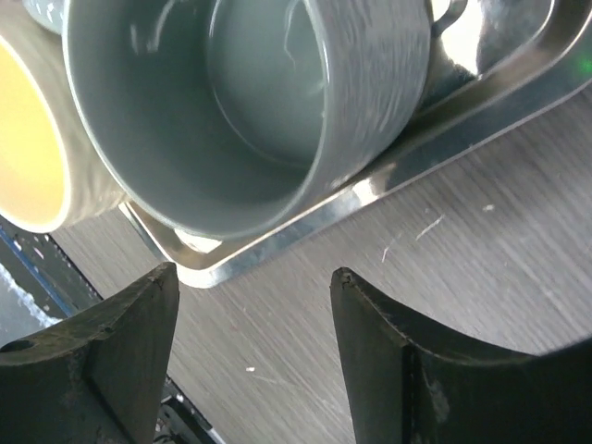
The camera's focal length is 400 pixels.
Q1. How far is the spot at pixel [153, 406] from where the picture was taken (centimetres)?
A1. about 11.1 centimetres

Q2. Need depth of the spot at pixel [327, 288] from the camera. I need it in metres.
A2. about 0.223 metres

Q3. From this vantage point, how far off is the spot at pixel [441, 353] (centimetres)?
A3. about 7.0 centimetres

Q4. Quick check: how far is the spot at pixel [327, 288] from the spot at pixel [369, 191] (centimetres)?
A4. about 6.8 centimetres

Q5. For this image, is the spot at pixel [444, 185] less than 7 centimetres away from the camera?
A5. no

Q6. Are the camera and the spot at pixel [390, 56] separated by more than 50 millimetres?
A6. yes

